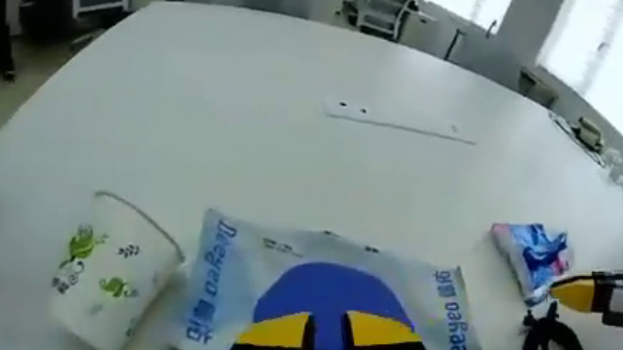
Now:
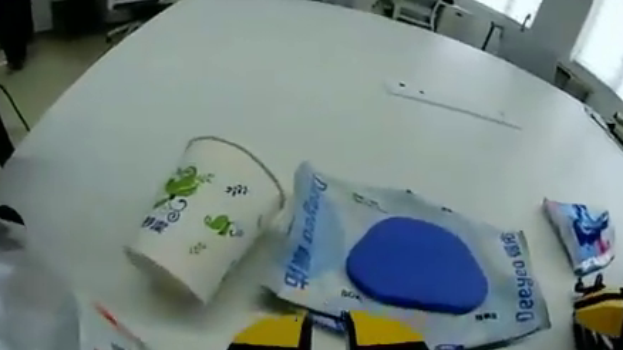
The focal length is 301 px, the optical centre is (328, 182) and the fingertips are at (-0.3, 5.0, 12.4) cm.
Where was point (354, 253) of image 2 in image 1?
[262, 304]
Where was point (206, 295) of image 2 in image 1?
out of view
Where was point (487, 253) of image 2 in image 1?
[415, 297]
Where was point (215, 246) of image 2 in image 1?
[111, 308]
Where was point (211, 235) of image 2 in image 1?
[106, 297]
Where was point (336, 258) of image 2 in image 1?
[242, 309]
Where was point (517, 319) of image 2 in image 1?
out of view
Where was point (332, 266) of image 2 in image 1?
[237, 319]
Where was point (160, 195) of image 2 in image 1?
[65, 254]
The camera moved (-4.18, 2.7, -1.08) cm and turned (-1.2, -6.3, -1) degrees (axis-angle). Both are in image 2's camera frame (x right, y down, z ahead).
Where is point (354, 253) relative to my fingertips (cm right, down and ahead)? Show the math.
In image 1: (262, 304)
Lens distortion: too large to triangulate
Depth: about 19.4 cm
Right of the camera = (x - centre x) * depth / focal length = (354 - 328) * 19.4 / 301 = 1.7 cm
Down from the camera = (y - centre y) * depth / focal length = (253 - 182) * 19.4 / 301 = 4.6 cm
Offset = (right, down, depth) - fingertips = (1.7, 4.6, 19.4) - (-0.3, 5.0, 12.4) = (2.0, -0.4, 7.0) cm
Between the fingers? no
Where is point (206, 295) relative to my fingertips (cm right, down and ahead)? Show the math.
In image 1: out of view, so can't triangulate
Depth: about 13.1 cm
Right of the camera: about -5.9 cm
Down from the camera: about 5.5 cm
Offset = (right, down, depth) - fingertips = (-5.9, 5.5, 13.1) - (-0.3, 5.0, 12.4) = (-5.6, 0.5, 0.7) cm
Between the fingers? no
